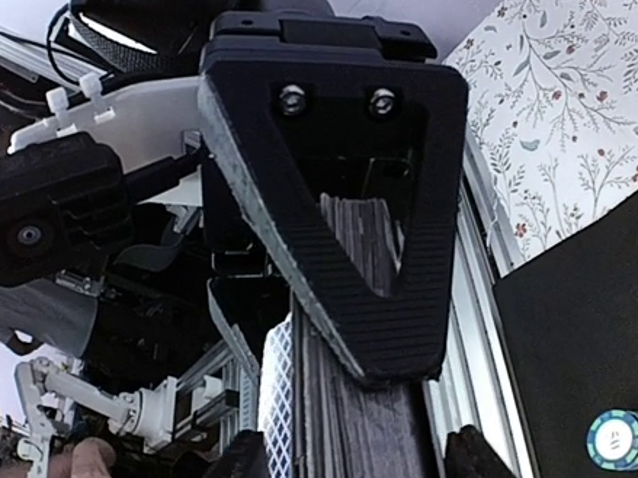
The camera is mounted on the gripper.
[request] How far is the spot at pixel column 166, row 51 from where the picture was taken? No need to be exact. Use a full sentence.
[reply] In this image, the depth of the spot at pixel column 166, row 51 is roughly 18 centimetres.
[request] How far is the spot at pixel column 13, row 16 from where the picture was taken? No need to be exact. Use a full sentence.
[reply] In this image, the depth of the spot at pixel column 13, row 16 is roughly 62 centimetres.
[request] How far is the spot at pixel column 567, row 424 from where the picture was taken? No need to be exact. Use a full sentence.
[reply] In this image, the depth of the spot at pixel column 567, row 424 is roughly 32 centimetres.
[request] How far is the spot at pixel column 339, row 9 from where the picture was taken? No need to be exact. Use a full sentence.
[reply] In this image, the depth of the spot at pixel column 339, row 9 is roughly 65 centimetres.
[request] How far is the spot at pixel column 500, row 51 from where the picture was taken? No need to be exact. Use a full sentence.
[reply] In this image, the depth of the spot at pixel column 500, row 51 is roughly 54 centimetres.
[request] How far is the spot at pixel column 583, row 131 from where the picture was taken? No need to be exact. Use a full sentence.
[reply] In this image, the depth of the spot at pixel column 583, row 131 is roughly 40 centimetres.
